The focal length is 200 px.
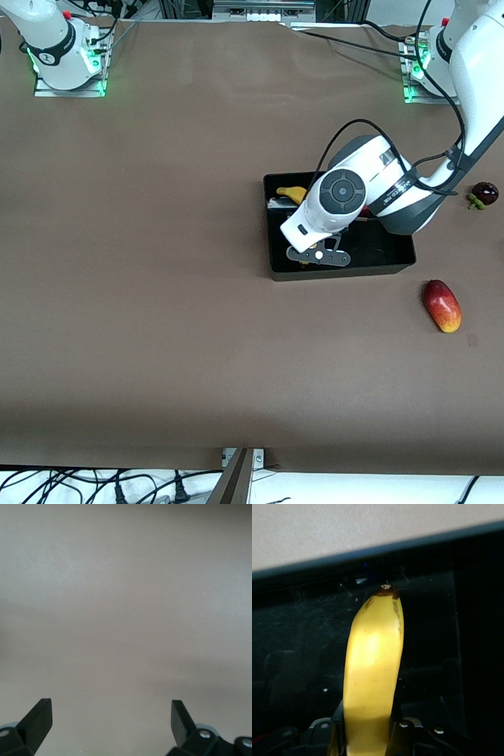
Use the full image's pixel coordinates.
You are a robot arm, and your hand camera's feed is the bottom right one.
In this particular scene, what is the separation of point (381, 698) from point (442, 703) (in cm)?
13.6

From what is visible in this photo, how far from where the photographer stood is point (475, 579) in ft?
0.507

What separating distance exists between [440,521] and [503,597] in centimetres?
9.2

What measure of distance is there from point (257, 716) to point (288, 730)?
0.158 meters

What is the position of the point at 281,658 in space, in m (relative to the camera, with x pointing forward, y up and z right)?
(0.210, -0.029, -0.099)

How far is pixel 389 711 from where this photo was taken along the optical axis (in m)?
0.126

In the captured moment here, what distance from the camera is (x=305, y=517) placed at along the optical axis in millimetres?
173

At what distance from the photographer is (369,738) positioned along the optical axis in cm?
12.9

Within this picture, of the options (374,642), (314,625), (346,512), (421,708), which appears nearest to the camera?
(374,642)

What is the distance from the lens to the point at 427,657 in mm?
213

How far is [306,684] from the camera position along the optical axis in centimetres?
22.0

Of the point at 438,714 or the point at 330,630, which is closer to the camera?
the point at 330,630

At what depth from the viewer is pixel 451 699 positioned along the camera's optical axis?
0.752 ft

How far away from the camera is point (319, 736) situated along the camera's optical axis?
10.4 centimetres

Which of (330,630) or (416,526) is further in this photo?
(330,630)

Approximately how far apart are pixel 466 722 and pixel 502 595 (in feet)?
0.569

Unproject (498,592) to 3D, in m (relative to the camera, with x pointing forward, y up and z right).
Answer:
(0.130, 0.024, 0.078)
